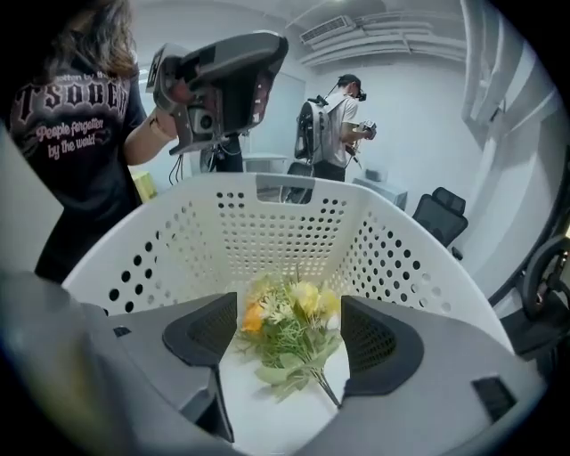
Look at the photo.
pixel (191, 179) depth (from camera) (millimetres): 165
pixel (215, 198)/pixel (246, 275) farther from lens: pixel (246, 275)
camera-to-pixel (203, 131) distance (millimetres): 131
deeper object, pixel (267, 199) vs pixel (397, 257): pixel (267, 199)
depth at pixel (256, 145) (millimetres): 2300
